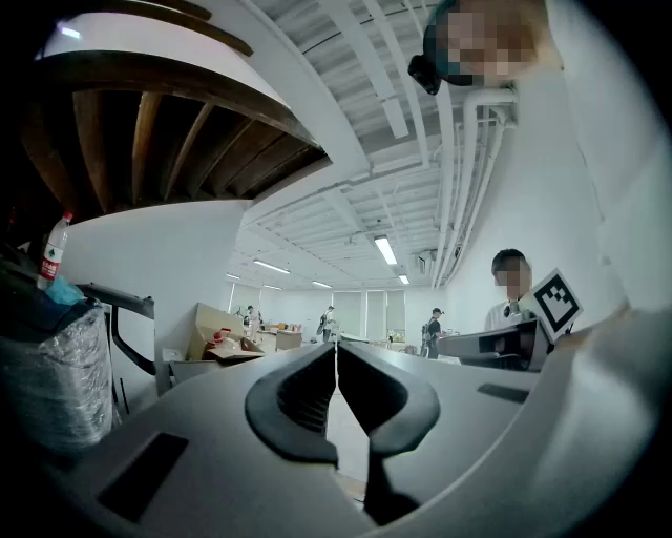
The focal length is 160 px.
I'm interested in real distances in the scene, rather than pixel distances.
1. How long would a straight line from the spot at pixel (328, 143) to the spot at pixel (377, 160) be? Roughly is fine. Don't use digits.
forty-three centimetres
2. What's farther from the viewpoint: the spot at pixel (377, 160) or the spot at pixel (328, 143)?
the spot at pixel (377, 160)
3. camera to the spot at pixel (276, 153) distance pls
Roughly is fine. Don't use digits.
one hundred twelve centimetres
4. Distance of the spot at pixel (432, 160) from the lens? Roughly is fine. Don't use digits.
one hundred twenty-two centimetres
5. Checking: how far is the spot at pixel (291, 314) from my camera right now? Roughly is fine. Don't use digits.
five hundred seventy-one centimetres
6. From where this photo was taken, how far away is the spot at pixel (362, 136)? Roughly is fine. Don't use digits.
one hundred fourteen centimetres
